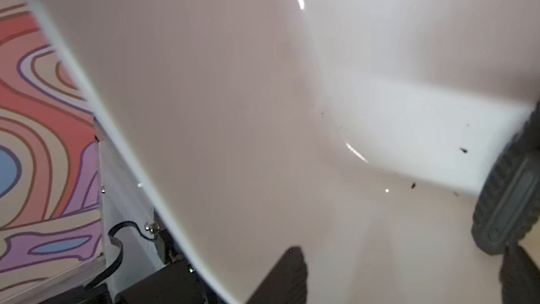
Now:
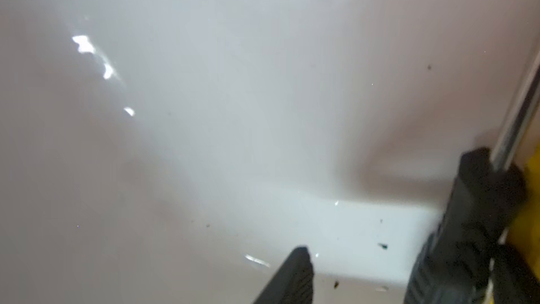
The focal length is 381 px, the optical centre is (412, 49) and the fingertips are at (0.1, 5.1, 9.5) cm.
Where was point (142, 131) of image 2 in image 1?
[297, 18]
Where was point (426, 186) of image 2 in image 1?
[521, 86]
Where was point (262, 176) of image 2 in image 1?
[382, 69]
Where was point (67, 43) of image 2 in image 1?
out of view
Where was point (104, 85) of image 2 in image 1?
out of view
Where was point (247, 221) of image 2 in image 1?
[355, 114]
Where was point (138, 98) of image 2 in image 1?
out of view
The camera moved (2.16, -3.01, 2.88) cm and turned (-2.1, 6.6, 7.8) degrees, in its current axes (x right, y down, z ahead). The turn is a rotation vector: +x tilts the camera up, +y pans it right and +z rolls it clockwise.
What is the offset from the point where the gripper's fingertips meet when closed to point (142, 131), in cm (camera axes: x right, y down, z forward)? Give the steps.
Same point in image 1: (297, 18)
Lens distortion: small
With the camera's turn undone = (297, 18) rotated by (2.1, -6.6, -7.8) degrees = (243, 22)
Parallax in y = 22 − 131 = -109 px
Pixels from centre = 22 − 49 = -27 px
Depth = (focal length × move down − pixels from centre × move ahead) ÷ parallax = (381 × (-3.01) − (-27) × 2.88) ÷ (-109) = (-1146.81 − (-77.76)) ÷ (-109) = -1069.05 ÷ (-109) = 9.8 cm
Right of the camera = (x − centre x) × depth ÷ focal length = (142 − 412) × 9.8 ÷ 381 = -6.9 cm
Down from the camera = (y − centre y) × depth ÷ focal length = (131 − 49) × 9.8 ÷ 381 = 2.1 cm
Offset = (right, down, depth) − fingertips = (-6.9, 2.1, 9.8) − (0.1, 5.1, 9.5) = (-7.0, -3.0, 0.3) cm
Would closing now pinch that exact spot? no
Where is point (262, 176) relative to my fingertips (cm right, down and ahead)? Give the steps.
Same point in image 1: (382, 69)
Lens distortion: small
With the camera's turn undone = (382, 69) rotated by (2.1, -6.6, -7.8) degrees = (340, 62)
Parallax in y = 62 − 176 = -114 px
Pixels from centre = 62 − 49 = 13 px
Depth = (focal length × move down − pixels from centre × move ahead) ÷ parallax = (381 × (-3.01) − 13 × 2.88) ÷ (-114) = (-1146.81 − 37.44) ÷ (-114) = -1184.25 ÷ (-114) = 10.4 cm
Right of the camera ≈ -4.1 cm
Down from the camera ≈ 3.2 cm
Offset = (right, down, depth) − fingertips = (-4.1, 3.2, 10.4) − (0.1, 5.1, 9.5) = (-4.2, -1.9, 0.9) cm
Would closing now pinch that exact spot? no
